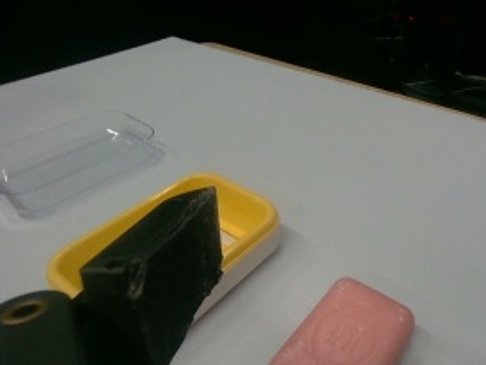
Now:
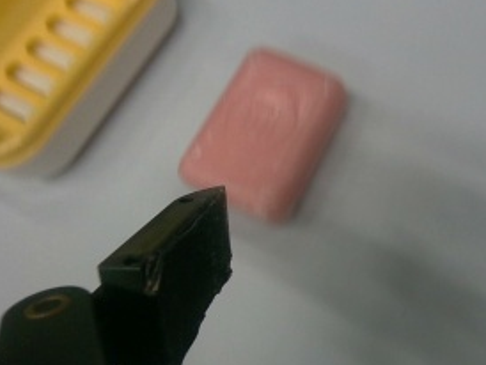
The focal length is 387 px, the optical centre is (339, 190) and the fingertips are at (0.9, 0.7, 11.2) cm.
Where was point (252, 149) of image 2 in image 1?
[336, 360]
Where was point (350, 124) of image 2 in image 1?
[414, 354]
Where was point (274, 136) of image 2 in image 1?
[356, 351]
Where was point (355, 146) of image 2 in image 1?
out of view
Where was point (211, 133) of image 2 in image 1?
[302, 342]
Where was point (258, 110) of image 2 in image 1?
[344, 327]
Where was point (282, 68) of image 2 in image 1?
[366, 294]
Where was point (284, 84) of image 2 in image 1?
[367, 307]
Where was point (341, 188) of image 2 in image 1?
out of view
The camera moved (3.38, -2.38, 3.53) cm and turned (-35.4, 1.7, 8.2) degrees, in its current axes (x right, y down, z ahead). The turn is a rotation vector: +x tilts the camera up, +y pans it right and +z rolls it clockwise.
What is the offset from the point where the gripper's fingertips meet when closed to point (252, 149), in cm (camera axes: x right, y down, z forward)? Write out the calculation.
Match in image 1: (336, 360)
Lens distortion: small
Without the rotation = (336, 360) rotated by (35.4, -1.7, -8.2) degrees = (331, 110)
Parallax in x = 331 - 252 = 79 px
Pixels from centre = 331 - 339 = -8 px
Depth = (focal length · move right - pixels from centre · move ahead) / parallax = (387 · 3.38 - (-8) · 3.53) / 79 = (1308.06 - (-28.24)) / 79 = 1336.3 / 79 = 16.9 cm
Right of the camera = (x - centre x) · depth / focal length = (252 - 339) · 16.9 / 387 = -3.8 cm
Down from the camera = (y - centre y) · depth / focal length = (149 - 190) · 16.9 / 387 = -1.8 cm
Offset = (right, down, depth) - fingertips = (-3.8, -1.8, 16.9) - (0.9, 0.7, 11.2) = (-4.7, -2.5, 5.7) cm
Between the fingers? no
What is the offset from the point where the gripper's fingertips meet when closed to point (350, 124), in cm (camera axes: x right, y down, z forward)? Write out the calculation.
Match in image 1: (414, 354)
Lens distortion: small
Without the rotation = (414, 354) rotated by (35.4, -1.7, -8.2) degrees = (403, 94)
Parallax in x = 403 - 350 = 53 px
Pixels from centre = 403 - 339 = 64 px
Depth = (focal length · move right - pixels from centre · move ahead) / parallax = (387 · 3.38 - 64 · 3.53) / 53 = (1308.06 - 225.92) / 53 = 1082.14 / 53 = 20.4 cm
Right of the camera = (x - centre x) · depth / focal length = (350 - 339) · 20.4 / 387 = 0.6 cm
Down from the camera = (y - centre y) · depth / focal length = (124 - 190) · 20.4 / 387 = -3.5 cm
Offset = (right, down, depth) - fingertips = (0.6, -3.5, 20.4) - (0.9, 0.7, 11.2) = (-0.3, -4.2, 9.2) cm
Between the fingers? no
